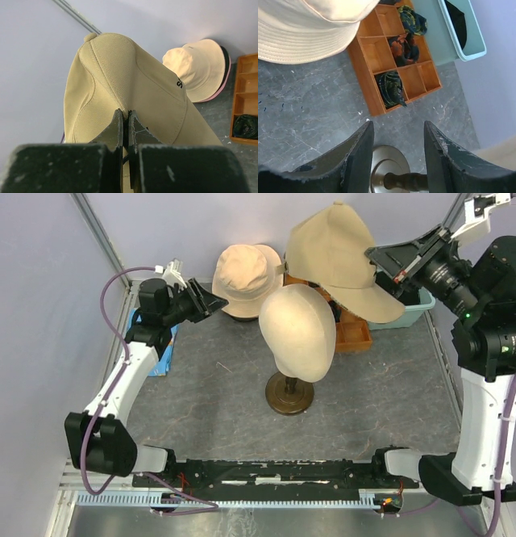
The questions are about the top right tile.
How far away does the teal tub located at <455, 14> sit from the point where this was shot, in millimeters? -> 710 millimeters
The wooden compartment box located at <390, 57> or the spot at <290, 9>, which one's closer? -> the spot at <290, 9>
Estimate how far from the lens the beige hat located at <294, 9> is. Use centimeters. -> 21.9 centimeters
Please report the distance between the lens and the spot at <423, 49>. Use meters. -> 0.641 meters
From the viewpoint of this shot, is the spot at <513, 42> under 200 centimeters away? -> yes
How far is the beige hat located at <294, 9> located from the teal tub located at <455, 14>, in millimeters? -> 621 millimeters
